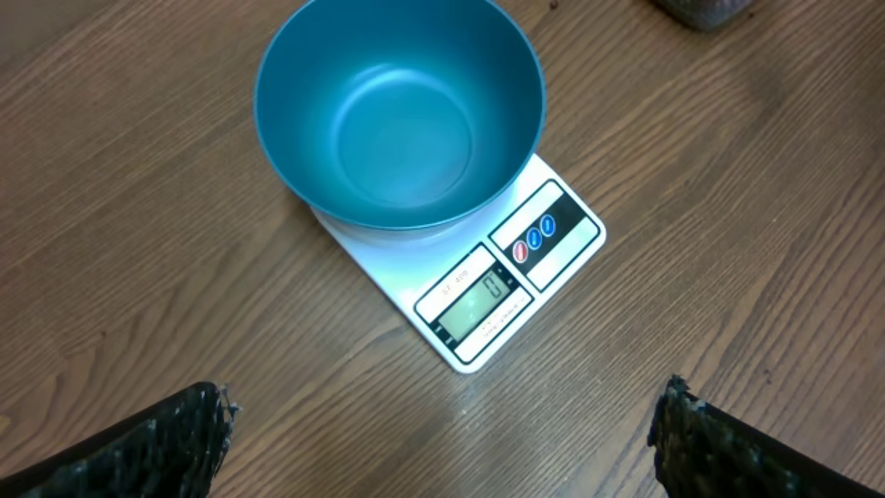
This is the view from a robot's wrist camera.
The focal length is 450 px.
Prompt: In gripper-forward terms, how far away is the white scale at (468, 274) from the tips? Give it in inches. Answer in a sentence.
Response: Along the gripper's pointing direction, the white scale lies ahead of the fingertips by 8.0 inches.

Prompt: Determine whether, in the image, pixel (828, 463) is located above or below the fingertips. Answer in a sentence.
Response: In the image, pixel (828, 463) is below the fingertips.

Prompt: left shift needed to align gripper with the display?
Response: No.

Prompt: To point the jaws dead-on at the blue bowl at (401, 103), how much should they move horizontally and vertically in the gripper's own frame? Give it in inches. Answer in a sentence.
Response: In the gripper's frame, pointing the fingers straight at the blue bowl at (401, 103) calls for a shift of 1.2 inches to the left and 1.0 inches up.

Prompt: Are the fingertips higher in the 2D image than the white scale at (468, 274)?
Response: No.

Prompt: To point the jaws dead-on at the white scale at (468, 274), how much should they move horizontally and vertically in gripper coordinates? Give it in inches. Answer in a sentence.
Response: The sideways and vertical offset from the gripper's axis to the white scale at (468, 274) is 0.7 inches to the right and 3.2 inches down.

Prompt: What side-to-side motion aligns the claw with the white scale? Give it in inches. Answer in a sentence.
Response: In the left-right direction, the white scale is displaced from the claw by 0.7 inches to the right.

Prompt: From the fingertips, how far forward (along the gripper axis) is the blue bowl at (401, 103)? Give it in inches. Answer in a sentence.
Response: Moving straight along its axis, the tool tip reaches the level of the blue bowl after 10.4 inches.

